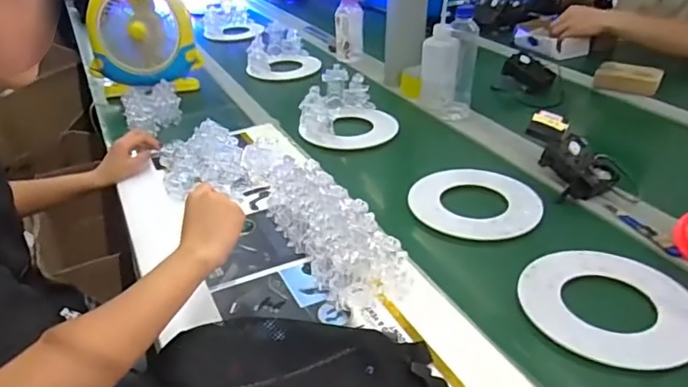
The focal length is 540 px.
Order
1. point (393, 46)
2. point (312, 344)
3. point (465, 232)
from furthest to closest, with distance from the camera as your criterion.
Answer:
point (393, 46)
point (465, 232)
point (312, 344)

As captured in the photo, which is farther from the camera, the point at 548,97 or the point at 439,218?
the point at 548,97

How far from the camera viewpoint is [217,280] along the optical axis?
2.294ft

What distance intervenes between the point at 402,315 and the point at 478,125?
1.865ft

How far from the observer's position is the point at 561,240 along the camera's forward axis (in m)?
0.785

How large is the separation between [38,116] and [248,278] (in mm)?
1573

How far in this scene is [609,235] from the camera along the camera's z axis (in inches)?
30.78

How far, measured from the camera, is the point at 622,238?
77.5cm

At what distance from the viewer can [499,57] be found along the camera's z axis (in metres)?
1.306

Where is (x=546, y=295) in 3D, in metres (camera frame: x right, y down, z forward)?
(0.243, 0.124, 0.670)

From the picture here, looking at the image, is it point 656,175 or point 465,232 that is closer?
point 465,232

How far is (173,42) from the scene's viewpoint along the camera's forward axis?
1256mm

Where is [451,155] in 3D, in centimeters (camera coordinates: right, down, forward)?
(19.5, -6.8, 102.1)

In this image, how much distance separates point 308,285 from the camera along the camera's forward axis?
69.0cm

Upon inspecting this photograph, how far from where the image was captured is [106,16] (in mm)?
1195

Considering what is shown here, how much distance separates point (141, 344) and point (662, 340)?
0.546 m

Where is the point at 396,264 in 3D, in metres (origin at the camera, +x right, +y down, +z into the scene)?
(0.061, 0.085, 0.649)

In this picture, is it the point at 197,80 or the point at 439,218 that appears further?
the point at 197,80

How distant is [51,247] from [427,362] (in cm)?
114.8

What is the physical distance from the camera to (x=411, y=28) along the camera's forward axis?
122.2 cm

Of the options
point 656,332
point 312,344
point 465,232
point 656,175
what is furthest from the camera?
point 656,175

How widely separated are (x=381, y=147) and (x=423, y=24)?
0.332 metres

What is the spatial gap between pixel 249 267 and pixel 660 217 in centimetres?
58.5
